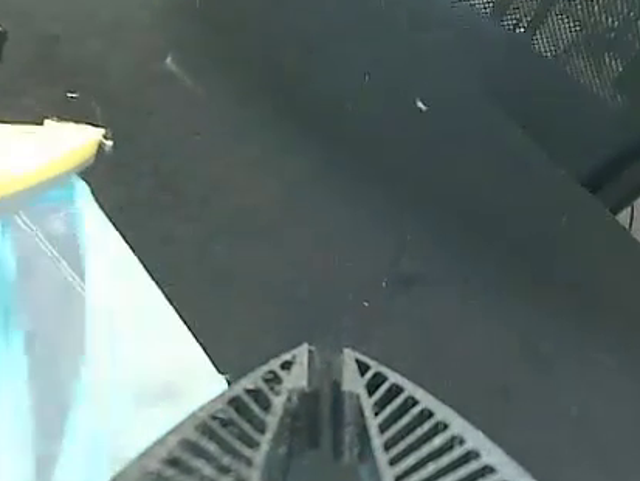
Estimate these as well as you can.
Which lies at the greater depth: the surface at (538, 98) or the surface at (101, 439)? Tell me briefly.
=> Looks like the surface at (538, 98).
Which lies at the greater depth: the surface at (502, 227) or the surface at (242, 314)? Tell me briefly.
=> Looks like the surface at (502, 227).
How far does the camera sit from the surface at (457, 168)? Tell me briefly.
=> Its depth is about 19.4in.
What's the distance to the surface at (584, 306) from the camera position? Tell me briefly.
=> Roughly 18.0in.
How far does the surface at (541, 294) lie from the point of view of this shot? Tell me briefly.
=> Looks like 17.9in.
Not the pixel distance, the real one: how far is the surface at (541, 294) from the surface at (457, 168)? Tell me briefly.
=> About 4.2in.
Based on this photo, what's the distance between the surface at (101, 439) and the surface at (502, 227)? Tell me briefly.
=> Around 11.1in.
Give an estimate of the distance between the surface at (242, 314) and the surface at (584, 306). Tell me briefly.
=> Roughly 8.9in in a straight line.
